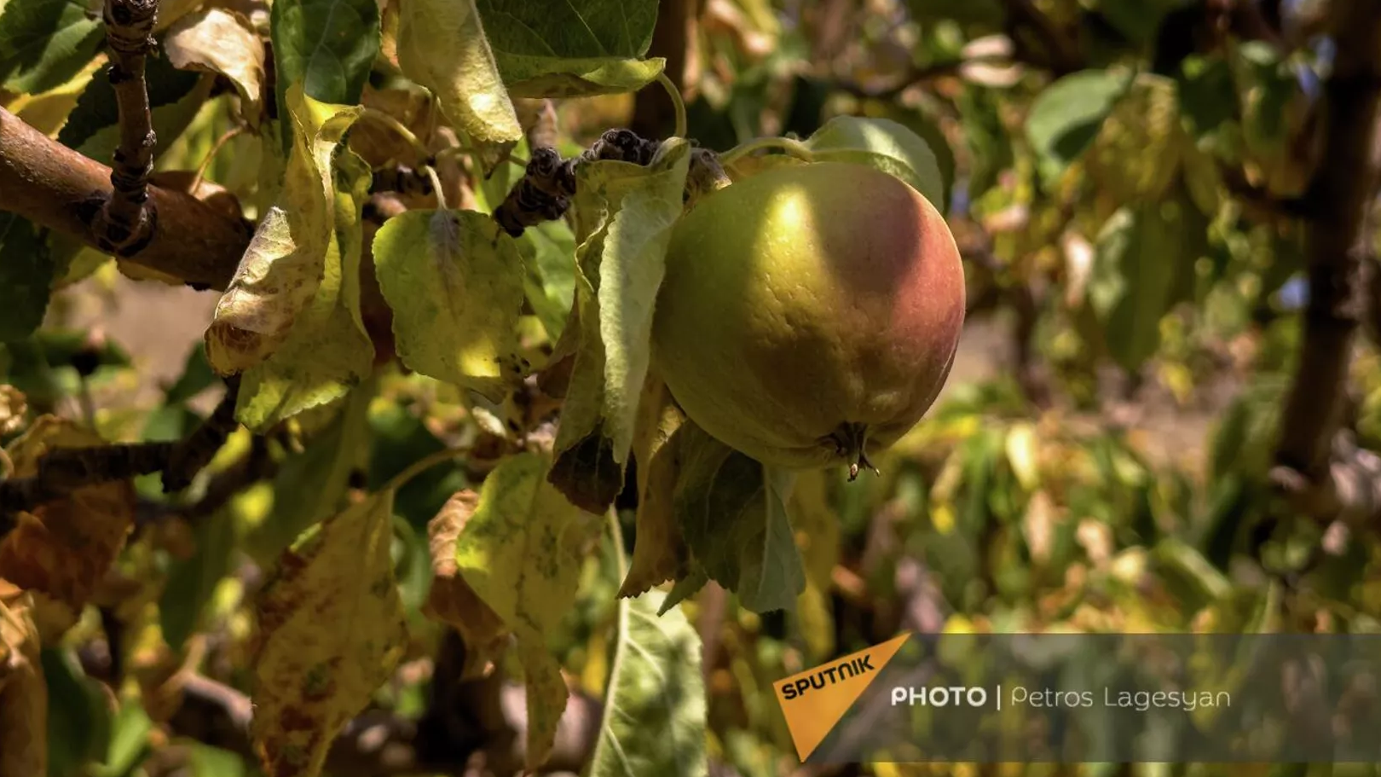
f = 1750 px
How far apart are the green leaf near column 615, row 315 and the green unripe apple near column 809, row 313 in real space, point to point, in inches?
About 1.6in apart.
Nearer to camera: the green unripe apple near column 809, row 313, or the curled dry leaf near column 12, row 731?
I'd say the green unripe apple.
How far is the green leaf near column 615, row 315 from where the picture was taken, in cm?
Approximately 28.2cm.
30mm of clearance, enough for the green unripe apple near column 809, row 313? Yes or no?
No
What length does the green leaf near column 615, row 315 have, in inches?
That's around 2.5in.
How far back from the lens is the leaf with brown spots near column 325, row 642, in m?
Close to 0.395m.
